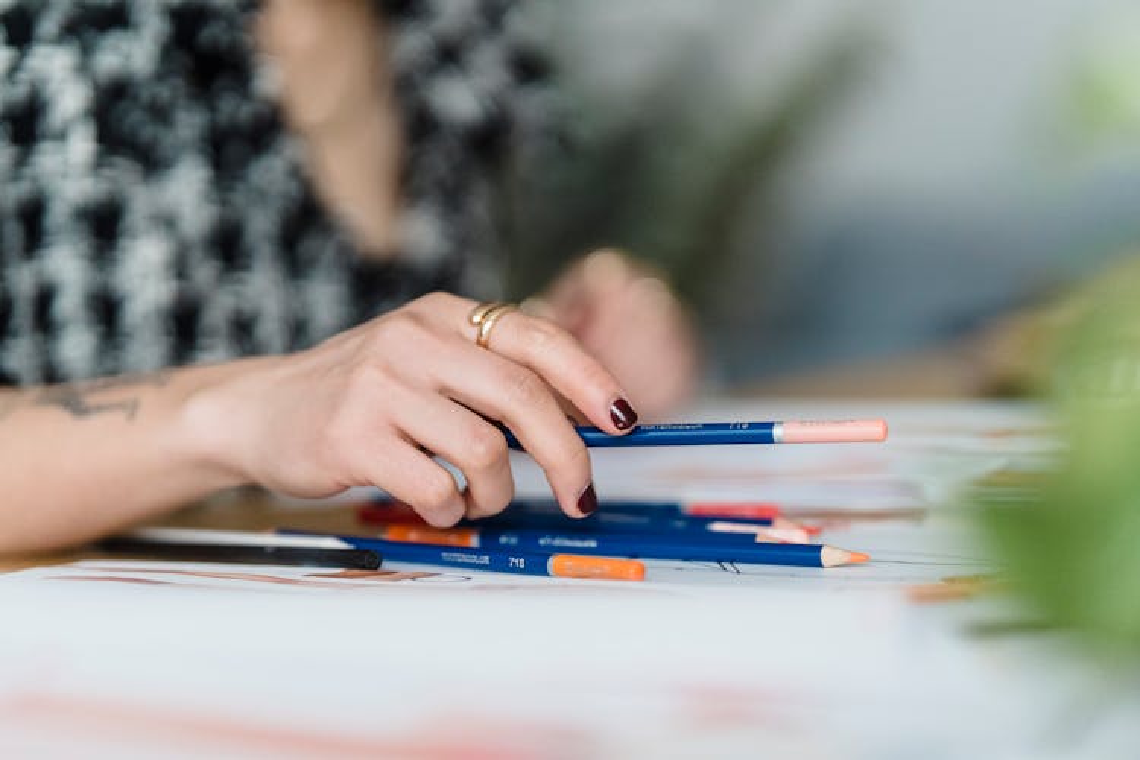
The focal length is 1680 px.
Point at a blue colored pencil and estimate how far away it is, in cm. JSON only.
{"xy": [625, 547], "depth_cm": 53.6}
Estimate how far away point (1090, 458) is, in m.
0.294
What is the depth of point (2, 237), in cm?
79.9
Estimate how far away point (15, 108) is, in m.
0.786
